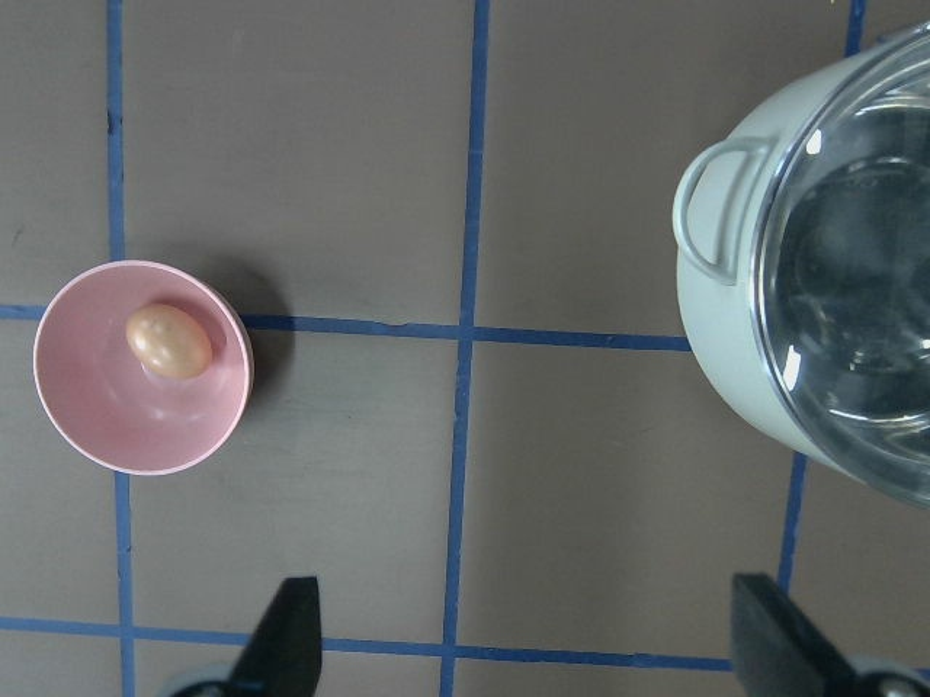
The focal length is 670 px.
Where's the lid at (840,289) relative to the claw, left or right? right
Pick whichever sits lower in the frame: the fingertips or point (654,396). the fingertips
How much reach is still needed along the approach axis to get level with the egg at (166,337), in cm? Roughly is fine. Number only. 29
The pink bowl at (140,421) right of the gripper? nope
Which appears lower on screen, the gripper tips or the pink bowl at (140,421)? the gripper tips
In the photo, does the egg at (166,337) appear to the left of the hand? yep
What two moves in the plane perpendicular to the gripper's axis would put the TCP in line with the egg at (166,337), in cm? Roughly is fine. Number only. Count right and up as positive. (-21, 4)
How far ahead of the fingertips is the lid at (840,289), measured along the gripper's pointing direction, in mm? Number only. 262
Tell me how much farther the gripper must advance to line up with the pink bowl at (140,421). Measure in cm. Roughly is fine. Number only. 29
